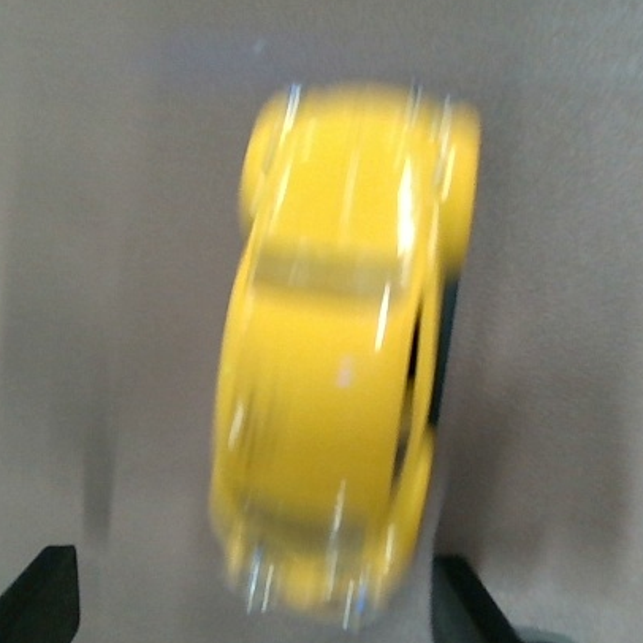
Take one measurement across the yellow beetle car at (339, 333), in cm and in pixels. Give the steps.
Actual span ≈ 12.2 cm
Endpoints: (307, 615), (369, 86)
Span in pixels = √((369 − 307)² + (615 − 86)²) = 533 px
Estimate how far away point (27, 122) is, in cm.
15.2
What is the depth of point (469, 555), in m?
0.137
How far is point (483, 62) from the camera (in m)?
0.128
